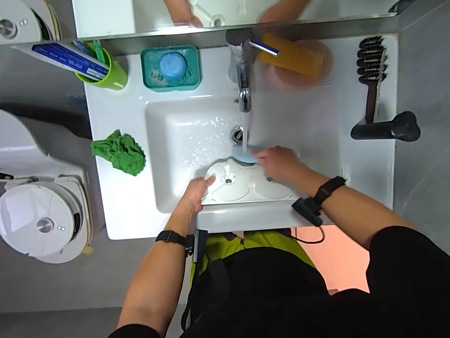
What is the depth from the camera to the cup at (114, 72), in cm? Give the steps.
Edges: (75, 73), (123, 88)
Real span parallel to the image plane ≈ 11.9 cm
Span in pixels = √((123 − 75)² + (88 − 73)²) = 50 px
Focal length ≈ 200 px
Distance = focal length × real span / span in pixels = 200 × 11.9 / 50 = 47.6 cm
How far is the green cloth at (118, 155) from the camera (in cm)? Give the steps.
Edges: (92, 141), (141, 171)
Real span parallel to the image plane ≈ 15.1 cm
Span in pixels = √((141 − 92)² + (171 − 141)²) = 57 px
Distance = focal length × real span / span in pixels = 200 × 15.1 / 57 = 53.0 cm
